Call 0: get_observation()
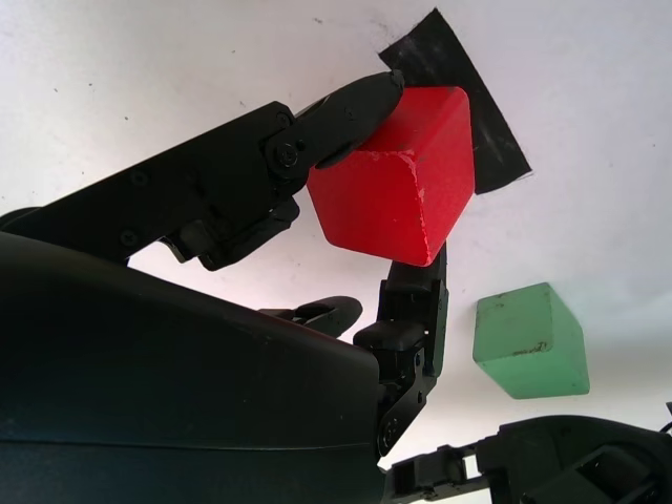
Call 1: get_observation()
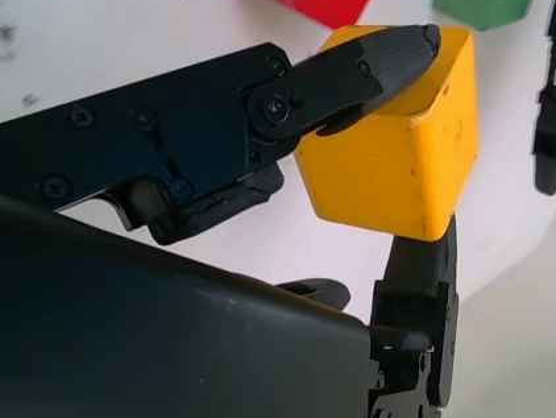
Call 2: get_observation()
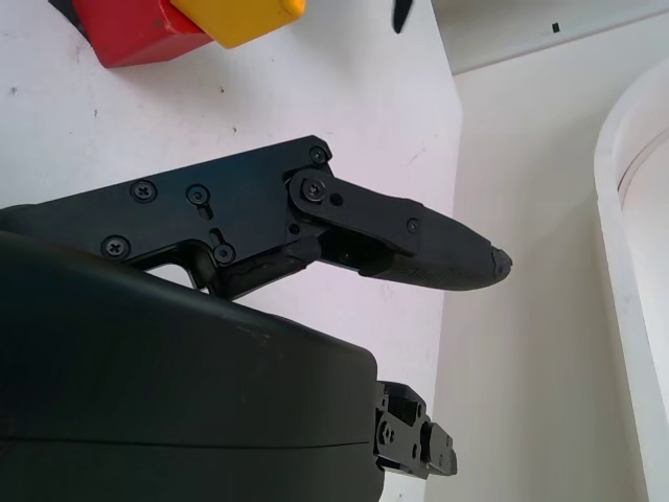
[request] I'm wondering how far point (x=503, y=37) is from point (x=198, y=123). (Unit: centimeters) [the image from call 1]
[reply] About 42 centimetres
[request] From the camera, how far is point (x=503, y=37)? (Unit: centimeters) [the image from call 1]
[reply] About 42 centimetres
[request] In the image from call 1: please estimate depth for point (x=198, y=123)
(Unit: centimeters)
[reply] About 9 centimetres
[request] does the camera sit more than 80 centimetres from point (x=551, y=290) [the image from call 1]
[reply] Yes
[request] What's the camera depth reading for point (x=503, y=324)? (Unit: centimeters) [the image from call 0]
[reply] About 25 centimetres
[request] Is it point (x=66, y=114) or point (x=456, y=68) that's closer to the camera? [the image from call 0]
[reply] Point (x=456, y=68)
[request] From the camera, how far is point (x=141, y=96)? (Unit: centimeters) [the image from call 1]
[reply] About 8 centimetres
